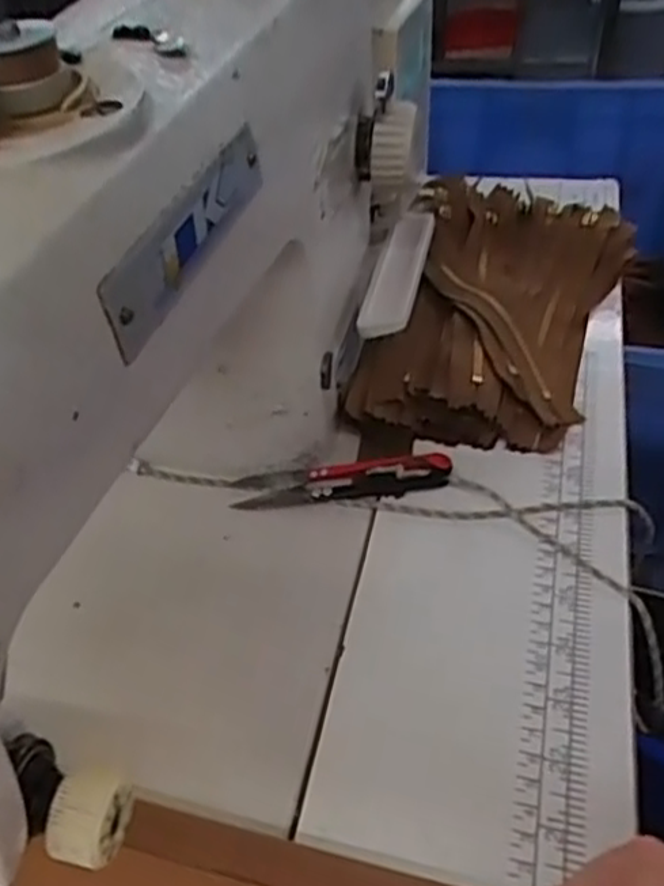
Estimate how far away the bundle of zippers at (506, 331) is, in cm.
51.4
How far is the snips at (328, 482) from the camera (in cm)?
43.0
